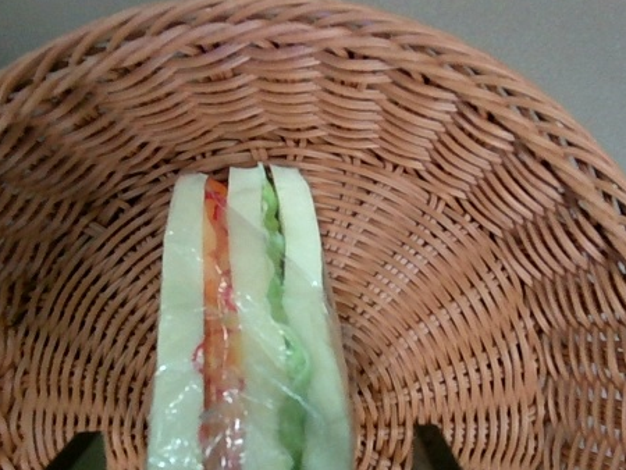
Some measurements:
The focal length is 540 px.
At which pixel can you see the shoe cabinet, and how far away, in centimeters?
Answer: Shoe cabinet not visible.
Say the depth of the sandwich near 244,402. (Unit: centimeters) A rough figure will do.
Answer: 13
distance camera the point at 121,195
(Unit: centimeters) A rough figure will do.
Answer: 21
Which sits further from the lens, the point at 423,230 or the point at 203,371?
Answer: point at 423,230
